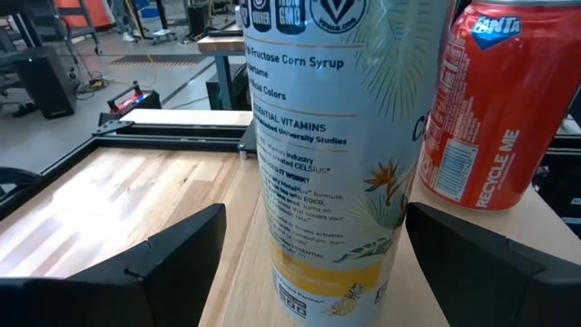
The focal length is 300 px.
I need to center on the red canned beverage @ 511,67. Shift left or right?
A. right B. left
A.
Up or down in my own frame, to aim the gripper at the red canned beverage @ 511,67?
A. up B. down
A.
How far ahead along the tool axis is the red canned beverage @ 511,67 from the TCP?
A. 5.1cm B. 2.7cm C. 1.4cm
A.
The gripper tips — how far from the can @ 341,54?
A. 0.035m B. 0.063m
B.
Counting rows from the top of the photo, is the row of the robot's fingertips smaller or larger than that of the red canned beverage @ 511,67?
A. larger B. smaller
A.
